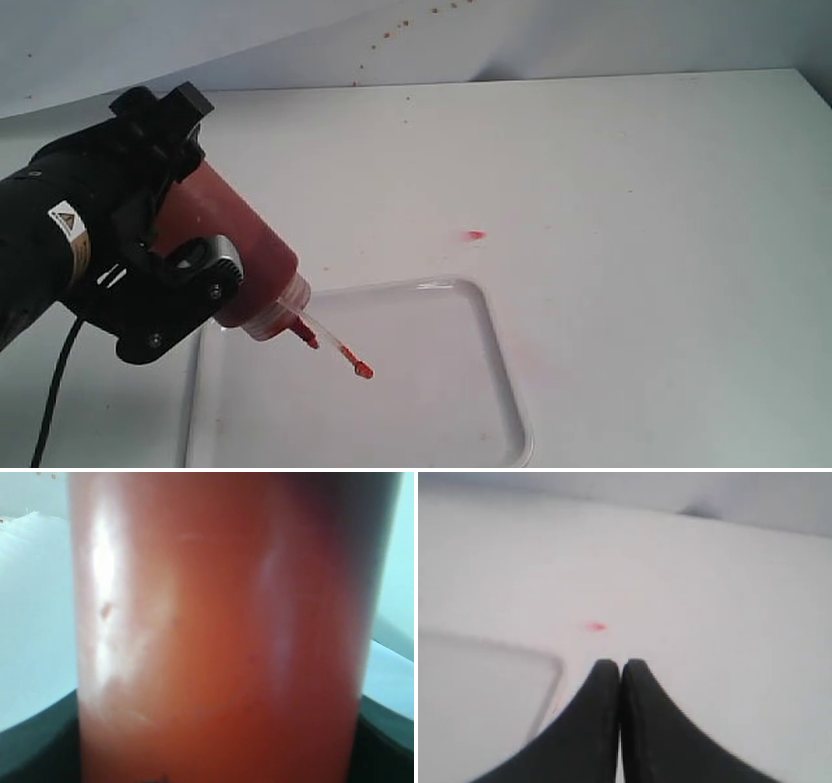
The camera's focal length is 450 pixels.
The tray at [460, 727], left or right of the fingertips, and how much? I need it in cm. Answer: 14.0 cm to the left
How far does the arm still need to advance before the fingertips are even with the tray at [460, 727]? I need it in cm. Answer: Approximately 24.7 cm
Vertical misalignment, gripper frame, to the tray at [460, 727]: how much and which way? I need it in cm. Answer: 19.1 cm down
